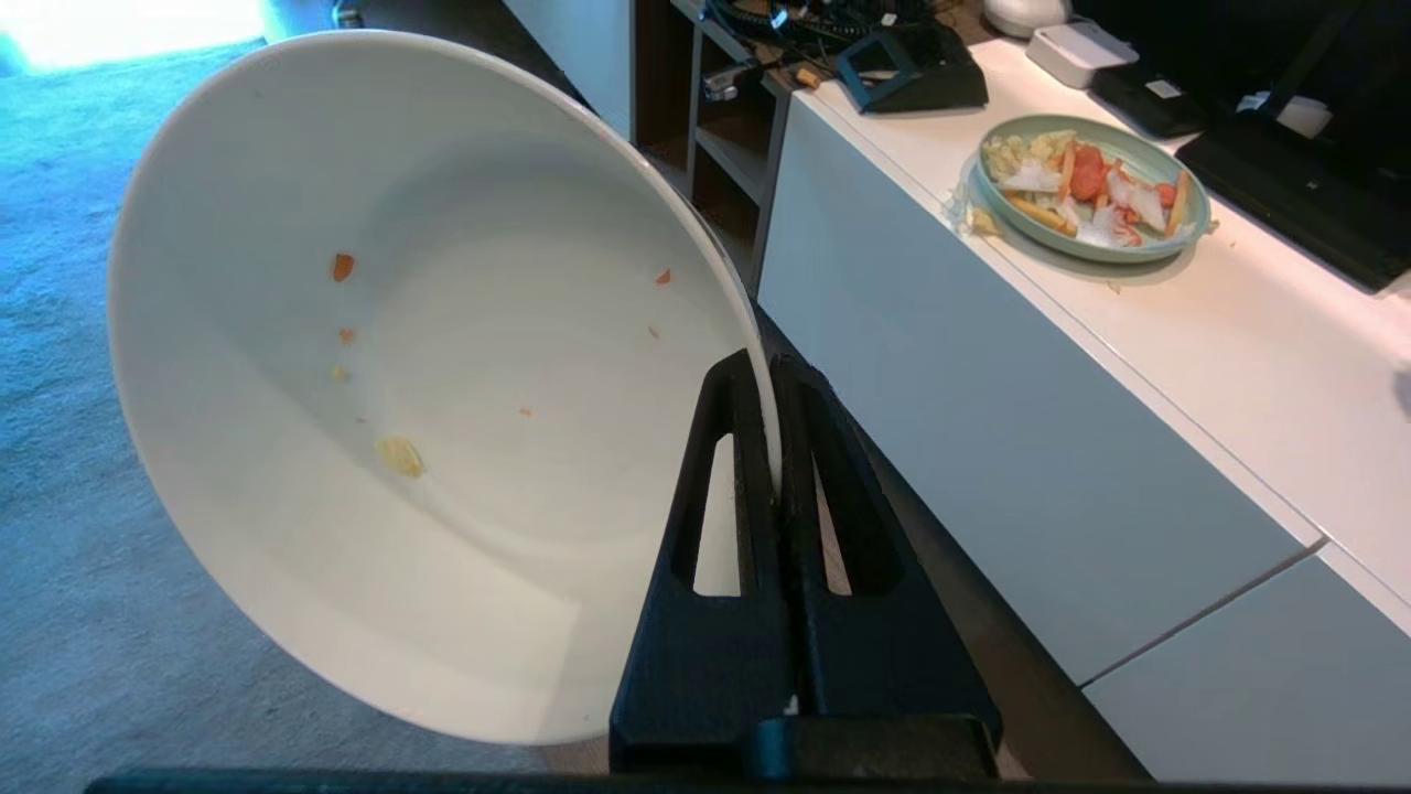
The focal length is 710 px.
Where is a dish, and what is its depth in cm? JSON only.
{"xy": [1085, 185], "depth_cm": 61.2}
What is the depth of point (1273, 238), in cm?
61.7
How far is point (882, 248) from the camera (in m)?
0.681
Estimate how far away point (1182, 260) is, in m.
0.591
